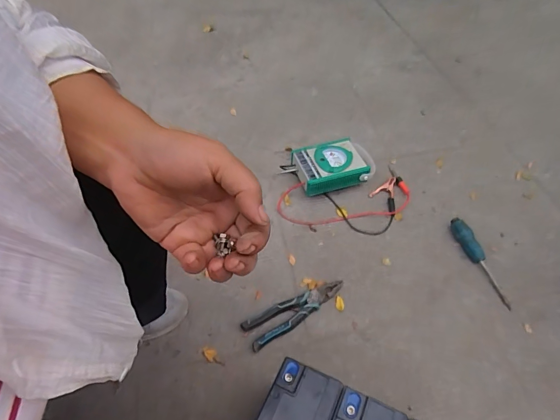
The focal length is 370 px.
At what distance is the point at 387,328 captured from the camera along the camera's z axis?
0.63m

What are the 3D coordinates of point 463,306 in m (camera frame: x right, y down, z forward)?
(0.325, 0.170, 0.651)

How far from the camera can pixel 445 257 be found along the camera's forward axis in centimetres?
72.2

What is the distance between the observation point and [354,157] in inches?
32.25

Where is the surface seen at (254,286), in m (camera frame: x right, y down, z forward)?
(-0.048, 0.145, 0.698)

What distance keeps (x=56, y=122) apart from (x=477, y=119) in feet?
3.09

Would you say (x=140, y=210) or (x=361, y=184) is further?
(x=361, y=184)

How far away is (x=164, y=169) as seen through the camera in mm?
249

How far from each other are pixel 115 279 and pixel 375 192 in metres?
0.63

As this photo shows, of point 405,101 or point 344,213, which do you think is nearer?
point 344,213

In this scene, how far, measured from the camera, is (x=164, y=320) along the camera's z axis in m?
0.63

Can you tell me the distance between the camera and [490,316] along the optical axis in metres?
0.64

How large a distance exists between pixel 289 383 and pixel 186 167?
0.993 feet

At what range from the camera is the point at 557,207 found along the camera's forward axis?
2.605 feet

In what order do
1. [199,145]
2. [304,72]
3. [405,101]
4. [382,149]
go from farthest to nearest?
1. [304,72]
2. [405,101]
3. [382,149]
4. [199,145]

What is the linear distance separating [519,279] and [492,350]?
0.15 m

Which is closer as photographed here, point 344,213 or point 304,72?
point 344,213

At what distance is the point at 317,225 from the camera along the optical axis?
780 millimetres

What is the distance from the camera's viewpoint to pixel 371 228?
0.78 meters

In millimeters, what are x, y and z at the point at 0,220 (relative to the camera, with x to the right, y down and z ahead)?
(-159, 6, 211)

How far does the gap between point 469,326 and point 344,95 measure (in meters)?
0.69

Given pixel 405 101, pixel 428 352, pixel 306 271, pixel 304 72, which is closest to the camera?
pixel 428 352

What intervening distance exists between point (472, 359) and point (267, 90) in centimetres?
88.6
